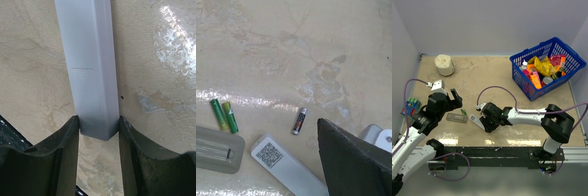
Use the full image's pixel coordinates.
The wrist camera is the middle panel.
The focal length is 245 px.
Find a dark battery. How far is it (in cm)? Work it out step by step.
Pixel: (299, 121)
Edges: (294, 134), (304, 108)
Size in the image = √((304 - 294)² + (134 - 108)²) = 28 px
Physical size ≈ 4.3 cm
Distance from the camera = focal length × physical size / size in the image = 245 × 4.3 / 28 = 37.6 cm
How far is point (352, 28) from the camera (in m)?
0.440
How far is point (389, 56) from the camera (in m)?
0.459
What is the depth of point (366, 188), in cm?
8.2
